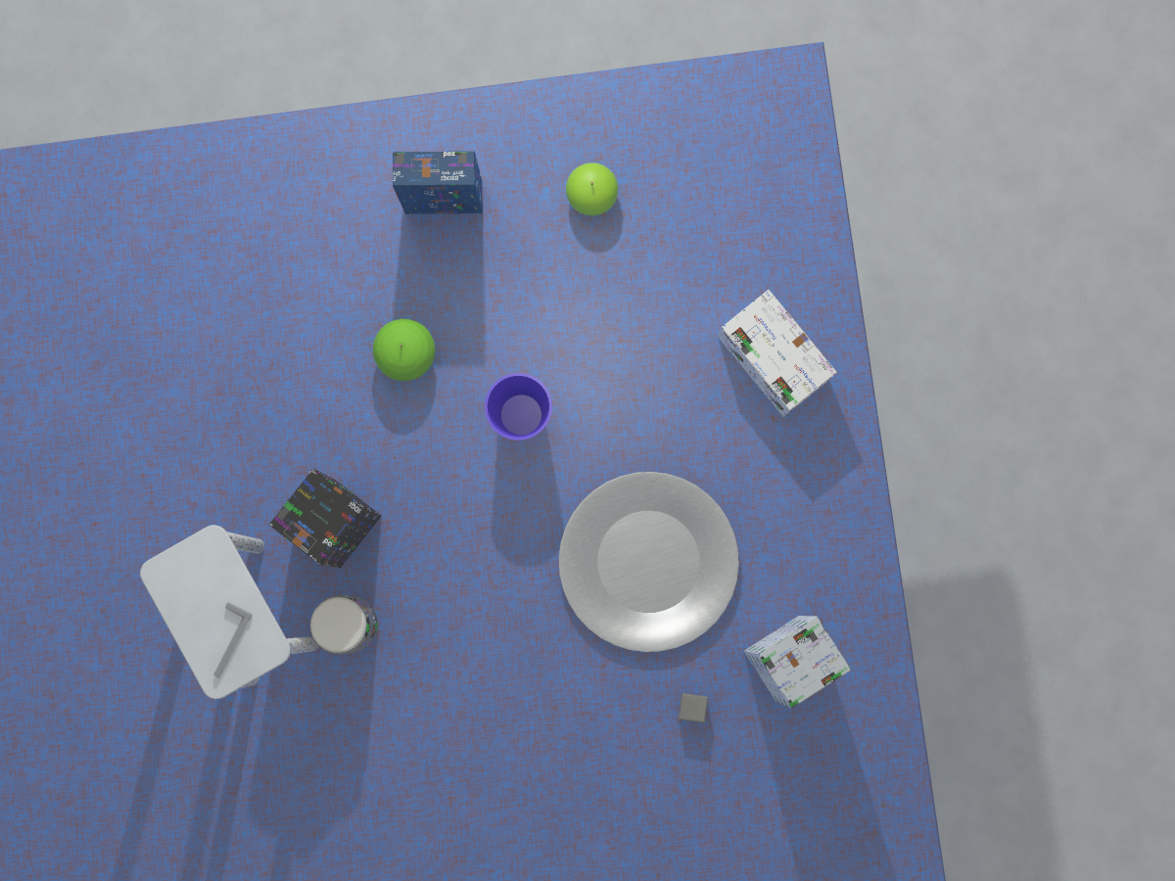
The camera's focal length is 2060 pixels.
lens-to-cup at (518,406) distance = 8 feet
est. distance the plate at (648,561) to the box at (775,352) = 1 foot
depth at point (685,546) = 8 feet
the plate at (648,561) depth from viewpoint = 8 feet
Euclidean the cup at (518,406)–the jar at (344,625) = 1 foot
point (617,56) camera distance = 11 feet
